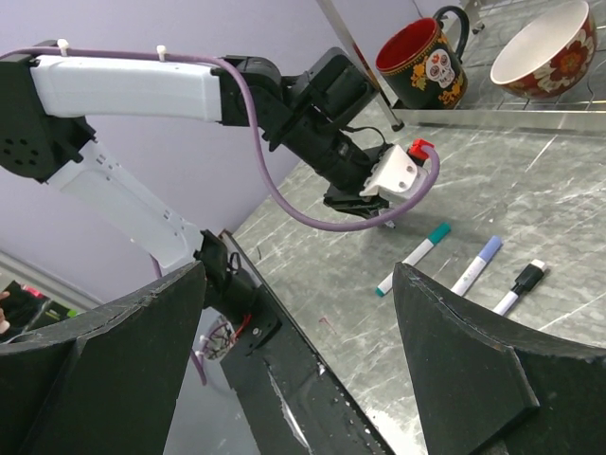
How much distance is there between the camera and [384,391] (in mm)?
383

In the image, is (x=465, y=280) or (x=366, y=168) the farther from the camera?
(x=366, y=168)

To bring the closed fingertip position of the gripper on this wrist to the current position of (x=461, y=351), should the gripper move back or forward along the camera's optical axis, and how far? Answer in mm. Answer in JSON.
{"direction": "back", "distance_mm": 68}

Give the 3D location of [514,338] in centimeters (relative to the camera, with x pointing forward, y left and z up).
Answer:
(7.4, -4.1, -2.3)

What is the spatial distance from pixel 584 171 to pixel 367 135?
40.7 cm

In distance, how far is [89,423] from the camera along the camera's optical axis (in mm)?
74

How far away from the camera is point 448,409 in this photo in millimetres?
89

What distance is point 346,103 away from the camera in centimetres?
39.4

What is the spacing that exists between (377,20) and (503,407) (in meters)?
0.977

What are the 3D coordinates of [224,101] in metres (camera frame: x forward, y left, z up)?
(0.378, 0.087, 0.126)

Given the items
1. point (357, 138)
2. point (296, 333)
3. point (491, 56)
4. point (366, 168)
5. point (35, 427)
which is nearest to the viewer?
point (35, 427)

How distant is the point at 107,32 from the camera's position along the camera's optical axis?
0.664 metres

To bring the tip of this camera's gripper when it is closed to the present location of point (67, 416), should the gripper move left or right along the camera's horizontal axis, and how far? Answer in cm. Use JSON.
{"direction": "left", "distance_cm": 3.9}

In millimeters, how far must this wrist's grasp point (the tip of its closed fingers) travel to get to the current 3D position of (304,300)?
412

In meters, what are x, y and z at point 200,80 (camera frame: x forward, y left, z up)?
(0.365, 0.109, 0.143)

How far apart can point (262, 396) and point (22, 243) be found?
567mm

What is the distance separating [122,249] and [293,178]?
0.394 m

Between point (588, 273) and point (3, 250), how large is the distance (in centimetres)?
89.3

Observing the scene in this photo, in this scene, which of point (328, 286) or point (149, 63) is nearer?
point (149, 63)

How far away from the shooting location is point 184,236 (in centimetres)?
50.8

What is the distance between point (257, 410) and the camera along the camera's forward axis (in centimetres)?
46.8

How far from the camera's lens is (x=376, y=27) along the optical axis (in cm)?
88.4

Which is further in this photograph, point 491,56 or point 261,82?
point 491,56

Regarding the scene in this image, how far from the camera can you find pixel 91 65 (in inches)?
13.95

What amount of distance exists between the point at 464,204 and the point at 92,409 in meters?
0.470

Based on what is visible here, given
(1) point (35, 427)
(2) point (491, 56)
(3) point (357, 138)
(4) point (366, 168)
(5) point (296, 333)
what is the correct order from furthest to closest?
1. (3) point (357, 138)
2. (2) point (491, 56)
3. (5) point (296, 333)
4. (4) point (366, 168)
5. (1) point (35, 427)

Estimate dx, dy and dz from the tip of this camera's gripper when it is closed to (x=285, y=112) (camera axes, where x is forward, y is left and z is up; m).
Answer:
(0.237, 0.021, 0.136)
